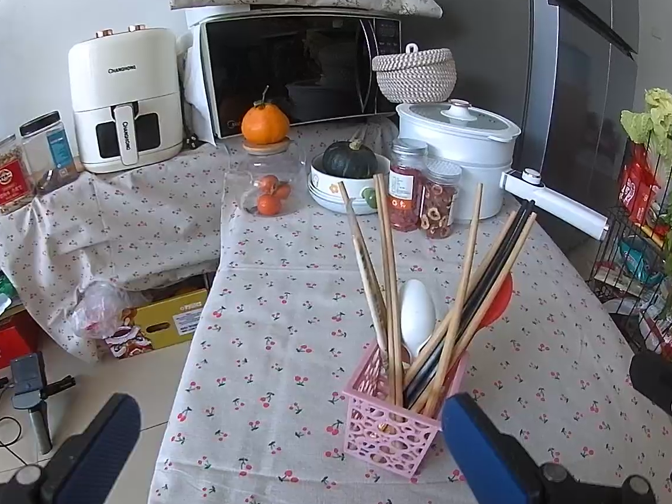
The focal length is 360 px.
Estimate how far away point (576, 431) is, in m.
0.26
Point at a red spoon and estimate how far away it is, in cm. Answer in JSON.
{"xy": [502, 302], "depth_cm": 22.8}
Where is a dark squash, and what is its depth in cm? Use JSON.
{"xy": [352, 162], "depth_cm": 58.2}
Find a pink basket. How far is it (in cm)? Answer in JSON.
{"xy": [390, 431], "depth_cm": 24.4}
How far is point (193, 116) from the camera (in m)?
0.70
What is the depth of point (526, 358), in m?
0.35
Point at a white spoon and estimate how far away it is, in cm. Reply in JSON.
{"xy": [417, 311], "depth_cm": 25.7}
